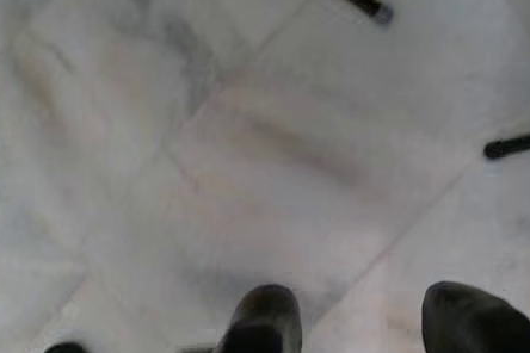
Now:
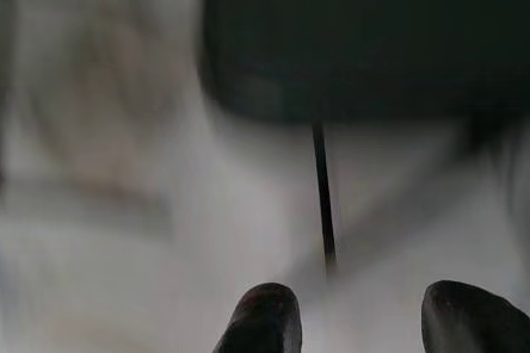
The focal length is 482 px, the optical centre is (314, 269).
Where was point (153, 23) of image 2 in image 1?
out of view
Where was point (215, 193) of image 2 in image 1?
[441, 8]
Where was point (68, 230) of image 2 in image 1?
[265, 19]
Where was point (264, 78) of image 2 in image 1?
out of view
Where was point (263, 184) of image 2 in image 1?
[498, 8]
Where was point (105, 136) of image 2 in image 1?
out of view
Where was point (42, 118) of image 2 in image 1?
out of view
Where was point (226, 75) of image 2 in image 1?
out of view
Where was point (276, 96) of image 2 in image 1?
out of view
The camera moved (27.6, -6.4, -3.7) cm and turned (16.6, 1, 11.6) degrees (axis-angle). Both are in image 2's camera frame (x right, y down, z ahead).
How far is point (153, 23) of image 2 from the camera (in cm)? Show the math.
Same point in image 1: out of view, so can't triangulate
Depth ≈ 90.5 cm
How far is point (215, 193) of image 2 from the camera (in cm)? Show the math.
Same point in image 1: (441, 8)
Lens distortion: small
Corrected for the turn = (441, 8) rotated by (-16.6, -1, -11.6) degrees = (383, 151)
Disparity in x = 383 − 215 = 168 px
Pixels from centre = 383 − 314 = 69 px
Depth = (focal length × move right − pixels from centre × move ahead) ÷ disparity = (482 × 27.6 − 69 × (-3.7)) ÷ 168 = (13303.2 − (-255.3)) ÷ 168 = 13558.5 ÷ 168 = 80.7 cm
